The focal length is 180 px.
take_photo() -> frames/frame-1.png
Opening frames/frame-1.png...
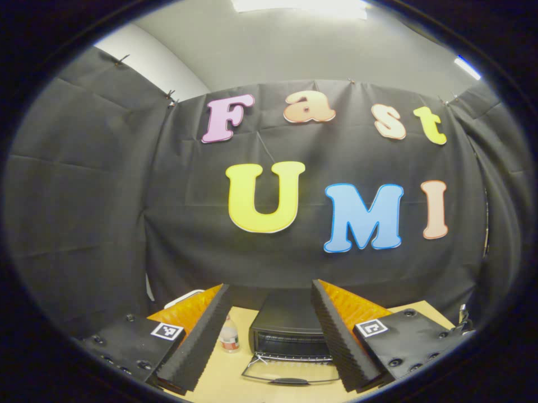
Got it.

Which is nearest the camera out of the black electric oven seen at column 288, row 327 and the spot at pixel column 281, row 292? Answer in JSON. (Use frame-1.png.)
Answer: {"value": "black electric oven seen at column 288, row 327"}
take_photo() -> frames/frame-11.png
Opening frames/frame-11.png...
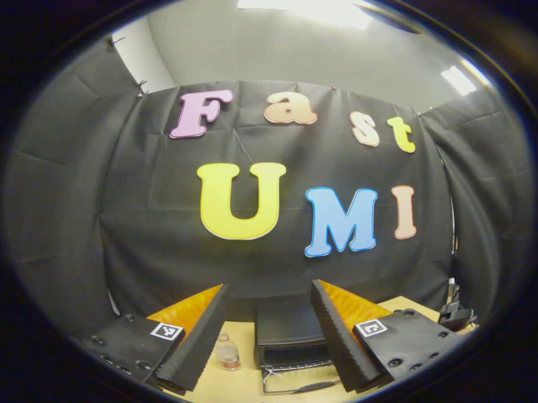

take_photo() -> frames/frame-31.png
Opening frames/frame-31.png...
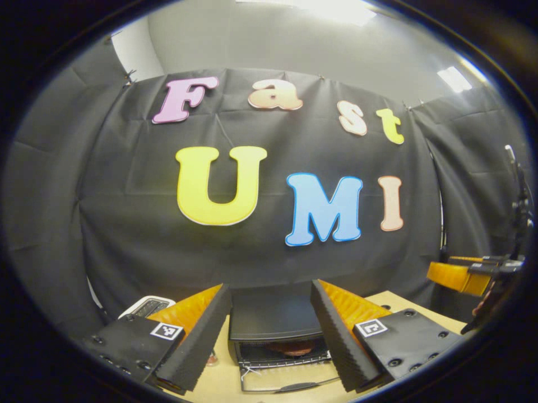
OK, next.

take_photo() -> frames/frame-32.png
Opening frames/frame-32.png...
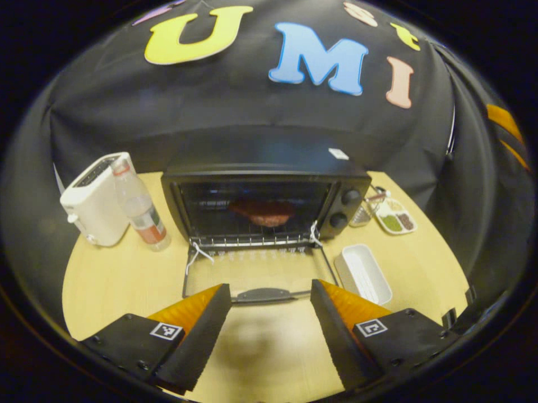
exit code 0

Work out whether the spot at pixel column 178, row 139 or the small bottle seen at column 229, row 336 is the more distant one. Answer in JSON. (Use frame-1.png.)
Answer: {"value": "spot at pixel column 178, row 139"}
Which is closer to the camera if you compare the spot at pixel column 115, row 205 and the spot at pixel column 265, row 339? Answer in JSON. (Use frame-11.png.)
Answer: {"value": "spot at pixel column 265, row 339"}
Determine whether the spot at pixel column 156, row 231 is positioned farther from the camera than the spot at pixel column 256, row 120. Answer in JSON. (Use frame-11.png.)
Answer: {"value": false}
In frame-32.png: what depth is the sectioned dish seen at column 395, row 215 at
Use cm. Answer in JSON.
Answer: {"value_cm": 44.2}
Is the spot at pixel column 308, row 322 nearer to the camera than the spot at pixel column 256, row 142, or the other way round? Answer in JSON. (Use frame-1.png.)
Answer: {"value": "spot at pixel column 308, row 322"}
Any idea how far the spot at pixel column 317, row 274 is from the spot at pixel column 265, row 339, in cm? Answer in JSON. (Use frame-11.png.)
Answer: {"value_cm": 39.9}
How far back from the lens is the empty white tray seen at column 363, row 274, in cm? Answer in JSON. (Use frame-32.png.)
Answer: {"value_cm": 29.6}
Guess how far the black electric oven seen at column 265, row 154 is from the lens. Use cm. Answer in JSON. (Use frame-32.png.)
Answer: {"value_cm": 29.0}
